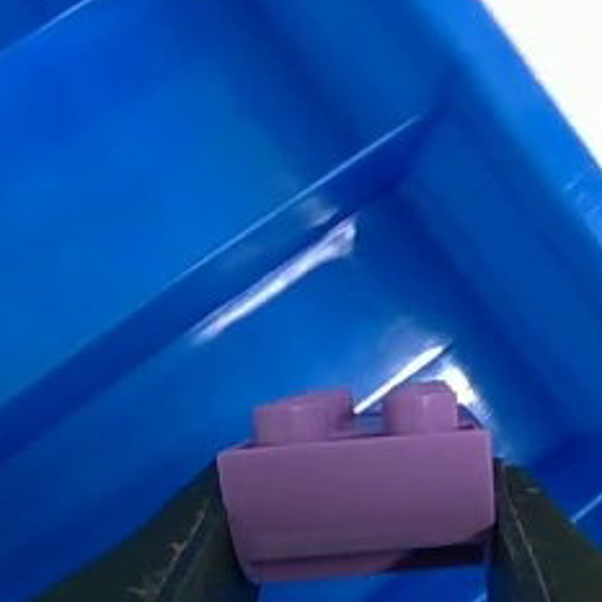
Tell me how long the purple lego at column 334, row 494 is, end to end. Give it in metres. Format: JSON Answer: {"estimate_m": 0.033}
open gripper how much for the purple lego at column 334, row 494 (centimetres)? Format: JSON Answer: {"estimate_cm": 2.3}
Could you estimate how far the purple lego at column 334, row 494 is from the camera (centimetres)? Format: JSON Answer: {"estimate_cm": 12.3}
